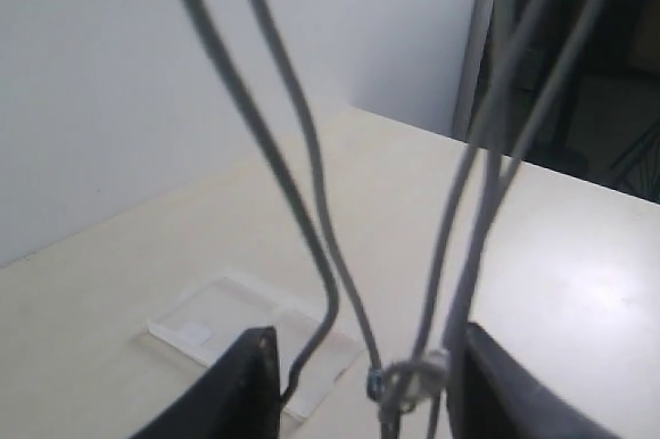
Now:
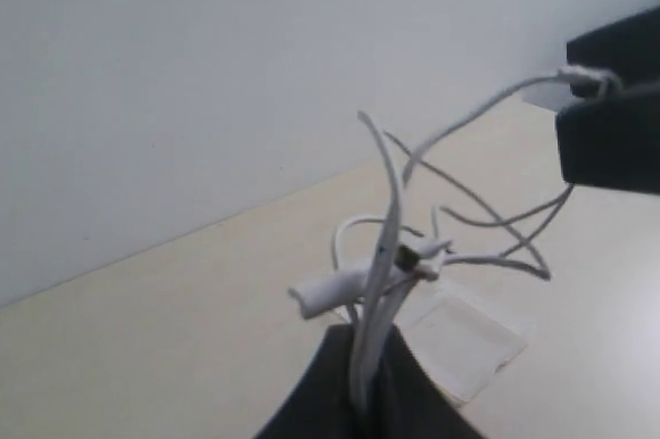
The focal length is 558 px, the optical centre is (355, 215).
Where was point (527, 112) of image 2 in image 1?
[359, 118]
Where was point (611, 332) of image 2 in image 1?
[439, 326]
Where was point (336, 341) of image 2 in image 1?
on the gripper
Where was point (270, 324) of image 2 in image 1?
[91, 367]
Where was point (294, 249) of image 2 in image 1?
[119, 279]
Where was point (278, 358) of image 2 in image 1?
[102, 404]
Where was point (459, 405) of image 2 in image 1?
[300, 423]
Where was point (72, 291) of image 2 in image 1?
out of view
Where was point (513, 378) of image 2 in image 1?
[352, 384]
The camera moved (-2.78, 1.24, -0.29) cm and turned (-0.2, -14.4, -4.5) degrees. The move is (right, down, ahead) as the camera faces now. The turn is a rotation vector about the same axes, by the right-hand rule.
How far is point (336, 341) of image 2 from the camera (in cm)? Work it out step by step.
Match in image 1: it moves with the camera, so can't triangulate
Depth by eye: about 10.6 cm
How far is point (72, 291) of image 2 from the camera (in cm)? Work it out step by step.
Match in image 1: out of view, so can't triangulate
Depth by eye: about 59.0 cm
